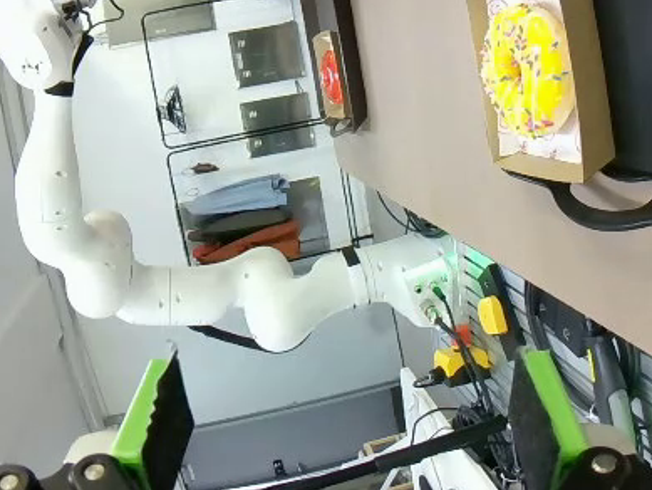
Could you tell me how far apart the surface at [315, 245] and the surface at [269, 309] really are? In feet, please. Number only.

11.7

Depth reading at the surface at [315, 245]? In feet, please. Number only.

15.2

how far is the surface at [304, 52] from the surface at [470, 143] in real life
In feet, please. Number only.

13.1

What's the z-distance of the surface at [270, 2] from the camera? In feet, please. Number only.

13.9

